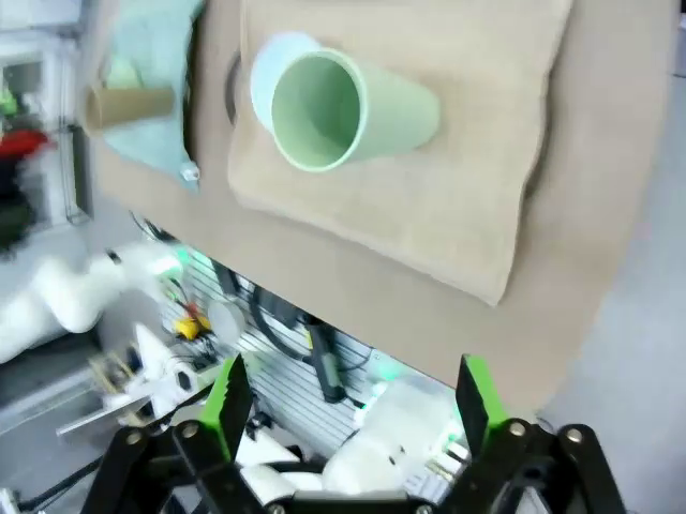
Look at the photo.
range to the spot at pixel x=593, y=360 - 94.6 cm
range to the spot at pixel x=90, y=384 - 294.6 cm
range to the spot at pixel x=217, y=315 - 91.1 cm
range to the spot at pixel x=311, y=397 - 87.4 cm
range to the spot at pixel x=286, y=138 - 29.4 cm
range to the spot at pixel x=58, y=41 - 268.7 cm
